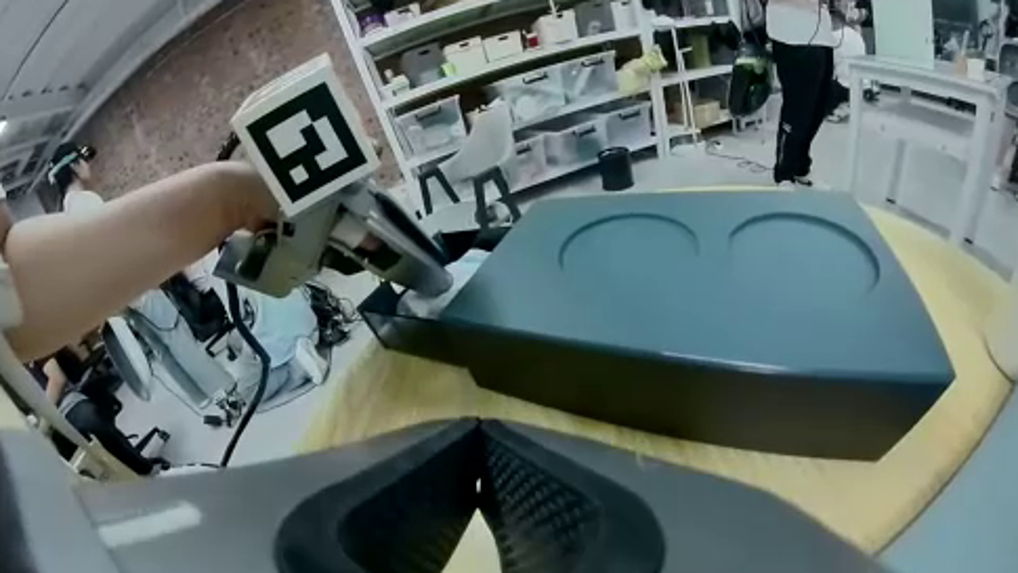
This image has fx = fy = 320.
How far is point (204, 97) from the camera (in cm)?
206.3
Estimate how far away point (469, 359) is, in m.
0.193
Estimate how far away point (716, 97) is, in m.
2.261
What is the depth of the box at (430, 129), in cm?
206.7
